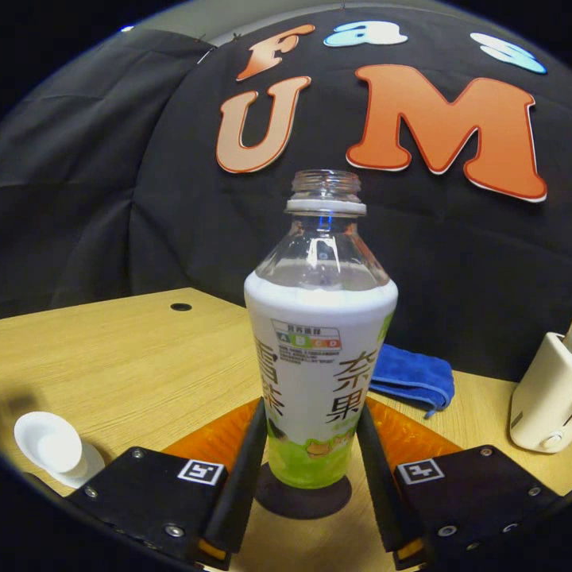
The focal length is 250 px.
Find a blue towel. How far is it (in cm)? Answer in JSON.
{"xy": [411, 376], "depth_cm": 31.1}
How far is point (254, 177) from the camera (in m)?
0.49
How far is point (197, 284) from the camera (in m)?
0.66
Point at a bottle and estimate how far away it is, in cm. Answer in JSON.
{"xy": [319, 288], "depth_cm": 7.6}
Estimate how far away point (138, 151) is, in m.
0.59
